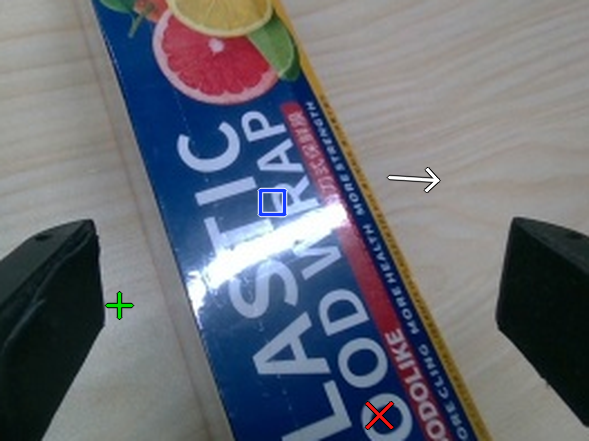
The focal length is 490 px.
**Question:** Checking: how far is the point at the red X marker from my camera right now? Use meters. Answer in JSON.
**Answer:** {"value_m": 0.095}

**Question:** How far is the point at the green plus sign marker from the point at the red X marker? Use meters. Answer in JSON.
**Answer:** {"value_m": 0.083}

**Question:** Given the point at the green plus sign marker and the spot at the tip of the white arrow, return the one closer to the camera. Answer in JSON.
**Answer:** {"value": "point at the green plus sign marker"}

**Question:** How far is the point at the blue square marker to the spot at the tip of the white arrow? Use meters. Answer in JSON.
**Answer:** {"value_m": 0.104}

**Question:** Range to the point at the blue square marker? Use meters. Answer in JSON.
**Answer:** {"value_m": 0.106}

